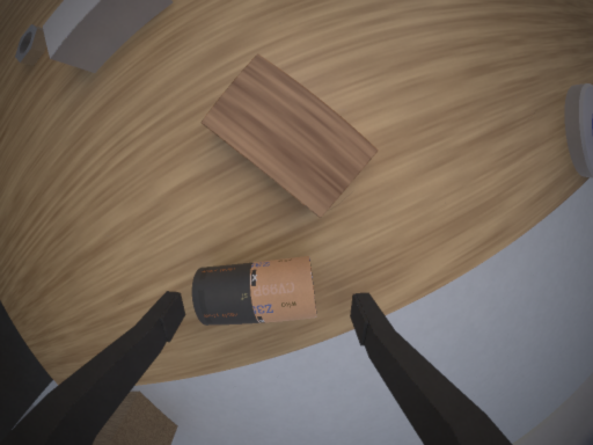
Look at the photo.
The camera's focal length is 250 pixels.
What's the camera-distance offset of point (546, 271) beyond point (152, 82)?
~79.2 cm

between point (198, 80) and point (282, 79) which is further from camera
point (198, 80)

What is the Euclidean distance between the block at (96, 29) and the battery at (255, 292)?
~17.3 cm

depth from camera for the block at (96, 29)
~8.2 cm

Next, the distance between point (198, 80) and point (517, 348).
~193.0 cm

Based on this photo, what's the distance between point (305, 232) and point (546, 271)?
~160.3 cm

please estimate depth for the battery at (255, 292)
~11.6 cm

